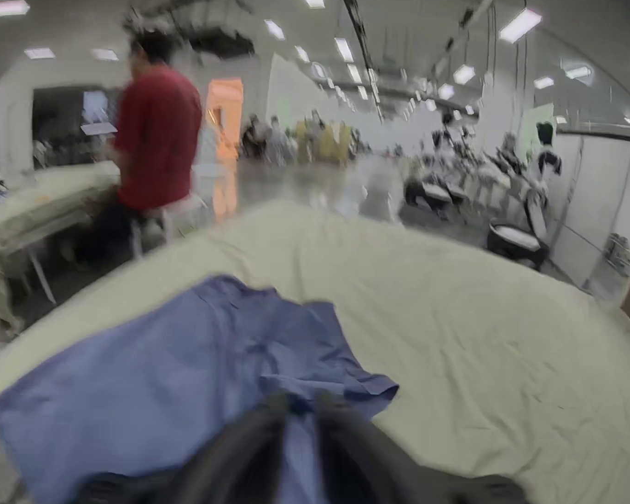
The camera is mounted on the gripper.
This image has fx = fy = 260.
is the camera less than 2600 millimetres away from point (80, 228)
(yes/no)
yes

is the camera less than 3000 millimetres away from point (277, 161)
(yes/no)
no

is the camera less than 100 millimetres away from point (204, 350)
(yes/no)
no

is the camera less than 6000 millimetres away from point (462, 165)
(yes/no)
yes

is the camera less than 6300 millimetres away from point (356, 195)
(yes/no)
yes

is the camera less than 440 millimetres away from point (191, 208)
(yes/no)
no

